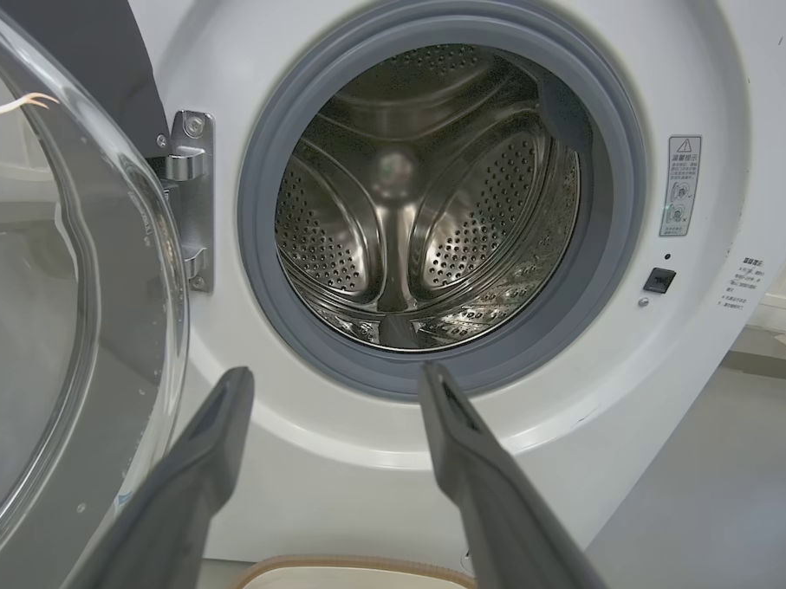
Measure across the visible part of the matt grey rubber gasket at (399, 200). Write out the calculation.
Physical size ~ 31.2 cm
Edge pixels: (237, 200), (643, 200)
Size in pixels = 643 - 237 = 406 px
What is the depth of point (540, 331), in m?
0.40
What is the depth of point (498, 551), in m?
0.07
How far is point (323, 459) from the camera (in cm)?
44.2
